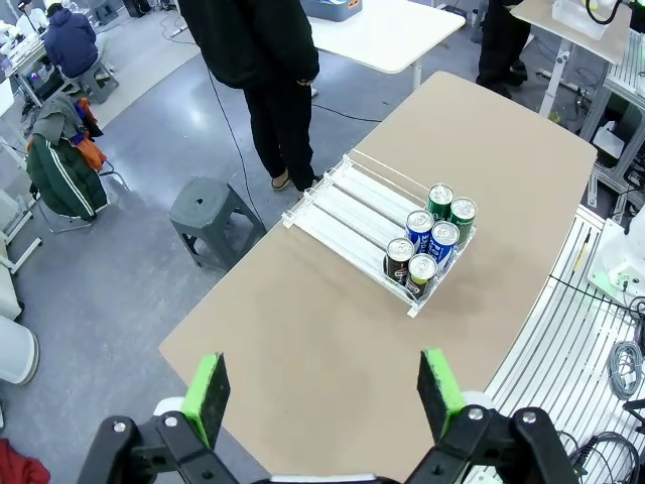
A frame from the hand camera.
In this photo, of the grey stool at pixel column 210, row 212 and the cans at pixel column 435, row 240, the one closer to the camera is the cans.
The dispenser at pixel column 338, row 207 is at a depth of eighty-seven centimetres.
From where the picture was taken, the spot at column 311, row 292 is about seventy-seven centimetres away.
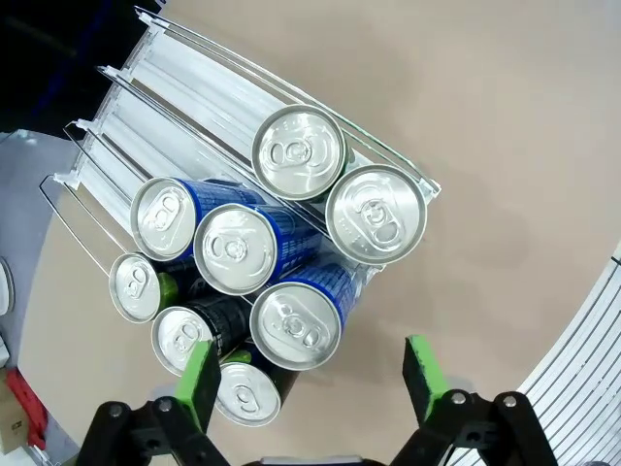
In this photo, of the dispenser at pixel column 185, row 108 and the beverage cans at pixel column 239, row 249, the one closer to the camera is the beverage cans.
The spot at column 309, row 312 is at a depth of nineteen centimetres.
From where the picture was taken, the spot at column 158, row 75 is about thirty-five centimetres away.
